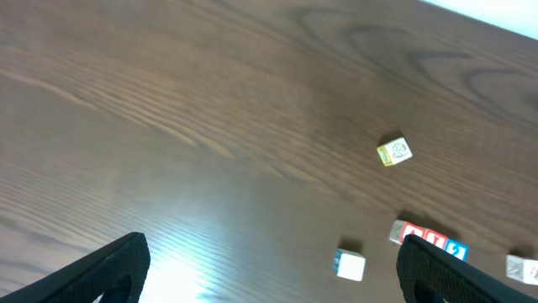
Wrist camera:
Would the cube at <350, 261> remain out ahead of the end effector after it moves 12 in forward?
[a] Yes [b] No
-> b
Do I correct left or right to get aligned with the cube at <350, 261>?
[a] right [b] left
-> a
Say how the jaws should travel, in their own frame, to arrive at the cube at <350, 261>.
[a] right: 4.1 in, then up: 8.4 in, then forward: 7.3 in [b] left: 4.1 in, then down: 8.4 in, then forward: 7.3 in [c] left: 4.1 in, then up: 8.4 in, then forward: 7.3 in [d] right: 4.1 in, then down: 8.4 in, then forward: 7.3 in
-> d
